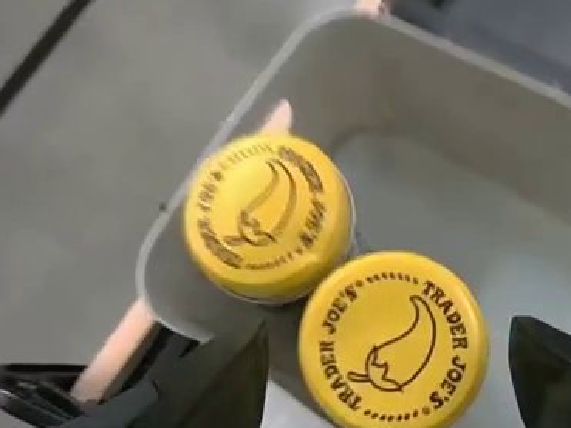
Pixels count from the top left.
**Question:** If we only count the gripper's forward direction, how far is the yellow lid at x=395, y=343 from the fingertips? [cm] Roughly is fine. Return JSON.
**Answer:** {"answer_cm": 1}

